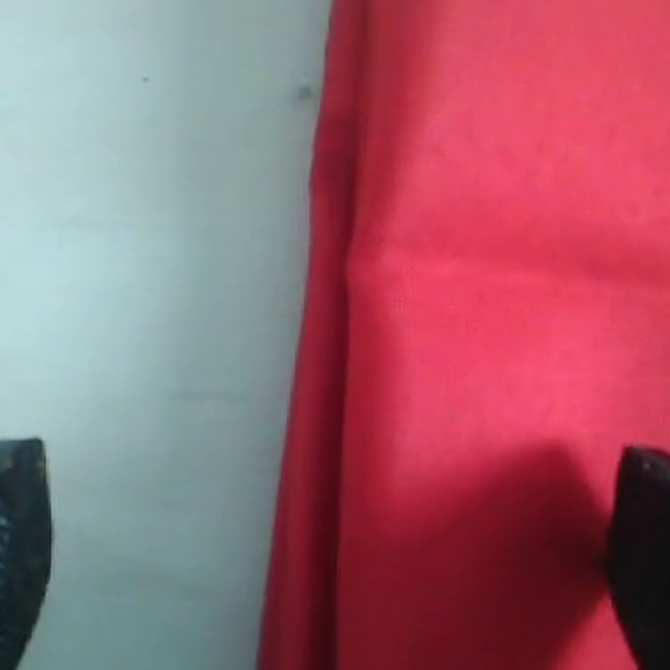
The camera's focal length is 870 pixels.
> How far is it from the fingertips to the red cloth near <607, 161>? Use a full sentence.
The straight-line distance between the gripper tips and the red cloth near <607, 161> is 66 millimetres.
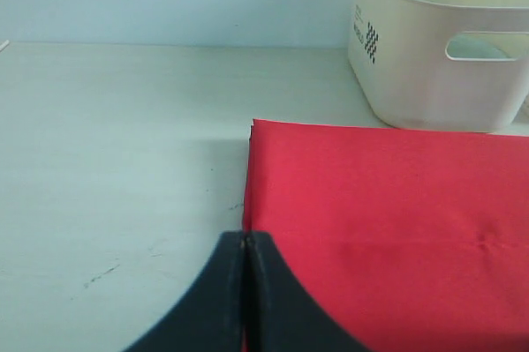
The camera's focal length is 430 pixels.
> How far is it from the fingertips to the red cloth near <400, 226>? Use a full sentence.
The straight-line distance between the gripper tips and the red cloth near <400, 226> is 244 millimetres.
